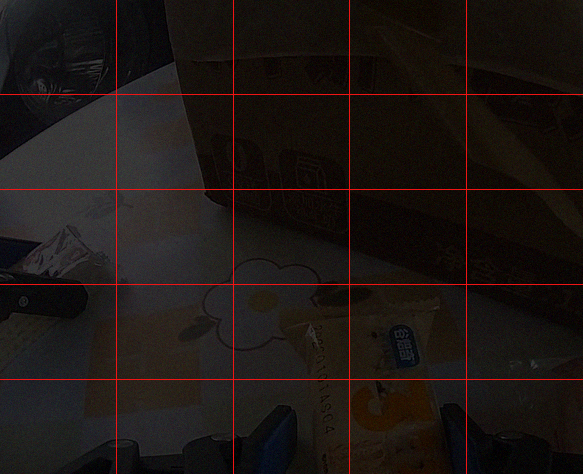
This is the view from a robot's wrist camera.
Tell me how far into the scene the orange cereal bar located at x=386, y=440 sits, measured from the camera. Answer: Estimated at 124 mm.
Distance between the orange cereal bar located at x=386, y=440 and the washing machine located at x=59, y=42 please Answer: Best guess: 1337 mm.
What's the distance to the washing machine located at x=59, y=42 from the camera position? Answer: I'd say 1108 mm.
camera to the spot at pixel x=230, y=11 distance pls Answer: 179 mm, roughly.
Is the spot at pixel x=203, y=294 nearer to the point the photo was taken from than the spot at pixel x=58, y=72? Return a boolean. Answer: True
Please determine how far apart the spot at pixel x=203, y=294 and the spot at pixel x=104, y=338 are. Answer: About 53 mm, straight-line.
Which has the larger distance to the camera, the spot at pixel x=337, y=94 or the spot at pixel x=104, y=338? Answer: The spot at pixel x=104, y=338, I'd say.
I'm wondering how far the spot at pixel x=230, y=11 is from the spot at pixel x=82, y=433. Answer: Looks like 181 mm.
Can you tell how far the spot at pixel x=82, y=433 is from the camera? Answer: Approximately 171 mm.
